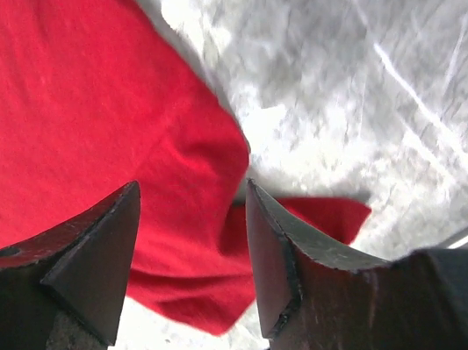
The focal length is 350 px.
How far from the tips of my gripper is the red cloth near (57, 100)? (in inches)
3.9 inches
